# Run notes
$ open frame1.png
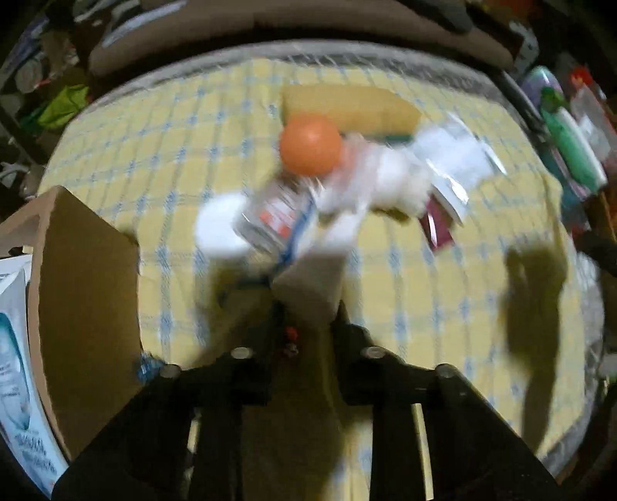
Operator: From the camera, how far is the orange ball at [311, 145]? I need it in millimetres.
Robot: The orange ball at [311, 145] sits about 124 mm away.
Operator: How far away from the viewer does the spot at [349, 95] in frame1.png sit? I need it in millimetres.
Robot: Estimated at 150 mm.
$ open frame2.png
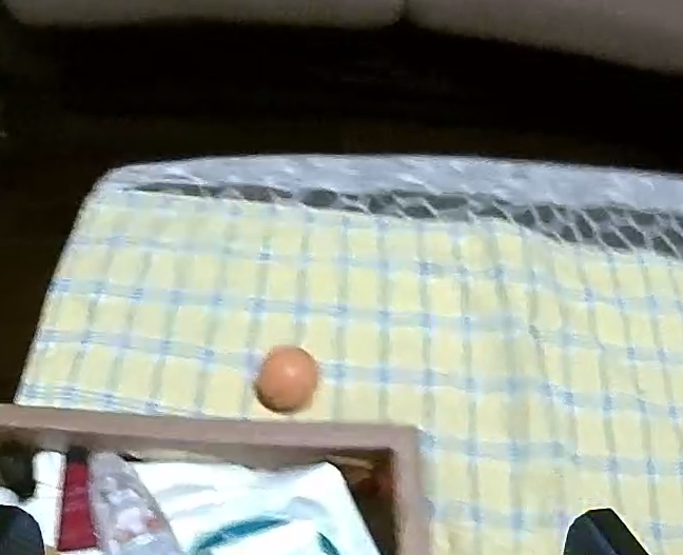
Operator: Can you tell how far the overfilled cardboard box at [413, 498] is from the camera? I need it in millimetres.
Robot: It's 277 mm away.
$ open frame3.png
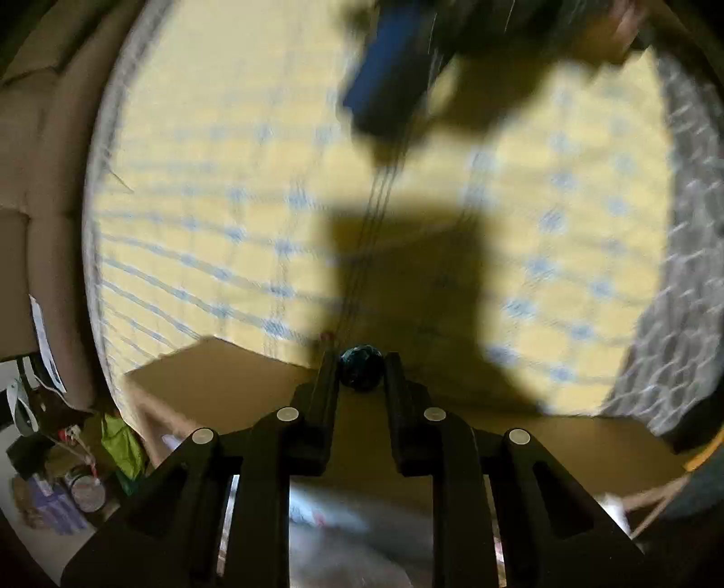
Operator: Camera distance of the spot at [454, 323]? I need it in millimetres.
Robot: 160 mm.
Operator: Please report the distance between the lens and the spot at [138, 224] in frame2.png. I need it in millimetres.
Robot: 479 mm, roughly.
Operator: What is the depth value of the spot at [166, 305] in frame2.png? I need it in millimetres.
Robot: It's about 433 mm away.
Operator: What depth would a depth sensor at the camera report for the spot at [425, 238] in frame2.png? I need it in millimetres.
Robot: 492 mm from the camera.
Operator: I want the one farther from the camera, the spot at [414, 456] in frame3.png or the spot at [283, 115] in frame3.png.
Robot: The spot at [283, 115] in frame3.png is deeper.
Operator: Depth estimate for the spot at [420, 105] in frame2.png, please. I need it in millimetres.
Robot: 1053 mm from the camera.
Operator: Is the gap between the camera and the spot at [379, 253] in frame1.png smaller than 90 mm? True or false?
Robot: false
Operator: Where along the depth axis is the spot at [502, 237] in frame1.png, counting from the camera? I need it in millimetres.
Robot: The depth is 161 mm.
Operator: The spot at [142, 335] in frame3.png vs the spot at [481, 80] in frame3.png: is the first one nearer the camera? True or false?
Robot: false
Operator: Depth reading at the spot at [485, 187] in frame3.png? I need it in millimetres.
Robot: The camera is 138 mm from the spot at [485, 187] in frame3.png.
